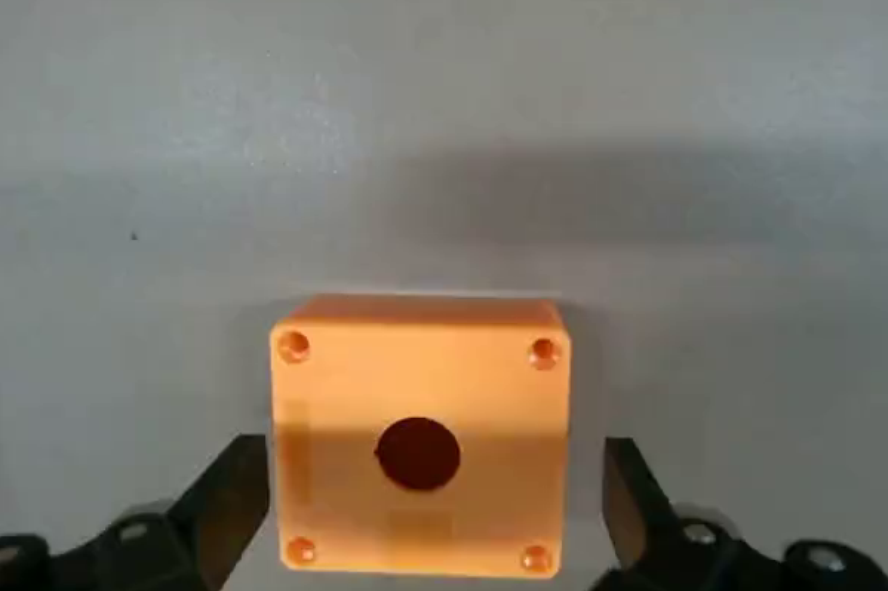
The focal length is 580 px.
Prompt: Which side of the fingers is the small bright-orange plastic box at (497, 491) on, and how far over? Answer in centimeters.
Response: right: 1.6 cm

